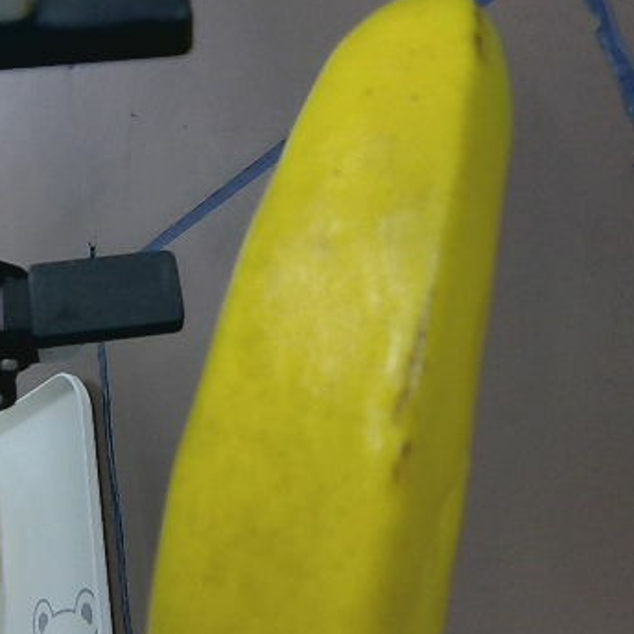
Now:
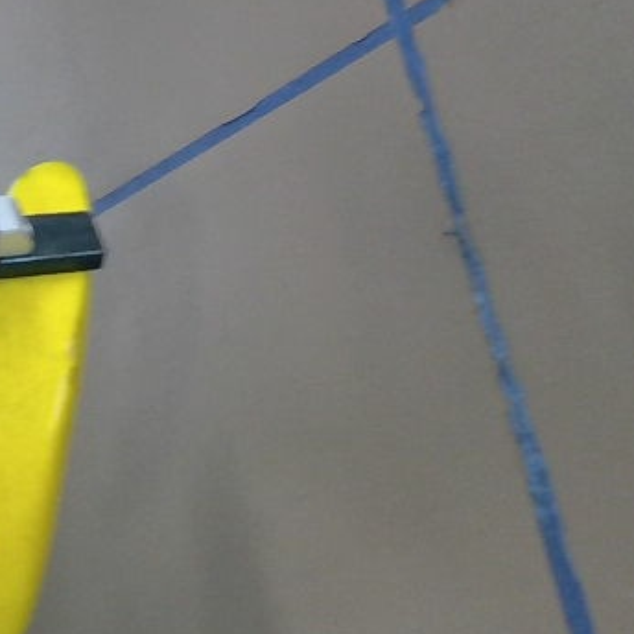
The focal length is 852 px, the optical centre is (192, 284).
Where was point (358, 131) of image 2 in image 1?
[524, 61]
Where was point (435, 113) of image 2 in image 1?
[616, 28]
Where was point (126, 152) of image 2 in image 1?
[271, 116]
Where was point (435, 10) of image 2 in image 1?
out of view
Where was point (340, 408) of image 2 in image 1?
[516, 375]
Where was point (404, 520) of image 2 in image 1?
[598, 502]
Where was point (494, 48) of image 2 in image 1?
out of view
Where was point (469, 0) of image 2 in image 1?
out of view
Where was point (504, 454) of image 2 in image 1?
out of view
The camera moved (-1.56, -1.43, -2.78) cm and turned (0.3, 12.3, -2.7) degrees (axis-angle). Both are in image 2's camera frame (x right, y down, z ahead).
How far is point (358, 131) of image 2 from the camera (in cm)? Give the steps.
Same point in image 1: (524, 61)
Lens distortion: small
Corrected for the turn = (524, 61) rotated by (-0.3, -12.3, 2.7) degrees = (336, 89)
Parallax in y = 89 - 131 = -42 px
Pixels from centre = 89 - 284 = -195 px
Depth = (focal length * move down - pixels from centre * move ahead) / parallax = (852 * (-1.43) - (-195) * (-2.78)) / (-42) = (-1218.36 - 542.1) / (-42) = -1760.46 / (-42) = 41.9 cm
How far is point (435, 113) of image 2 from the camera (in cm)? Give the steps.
Same point in image 1: (616, 28)
Lens distortion: small
Corrected for the turn = (616, 28) rotated by (-0.3, -12.3, 2.7) degrees = (417, 67)
Parallax in y = 67 - 113 = -46 px
Pixels from centre = 67 - 284 = -217 px
Depth = (focal length * move down - pixels from centre * move ahead) / parallax = (852 * (-1.43) - (-217) * (-2.78)) / (-46) = (-1218.36 - 603.26) / (-46) = -1821.62 / (-46) = 39.6 cm
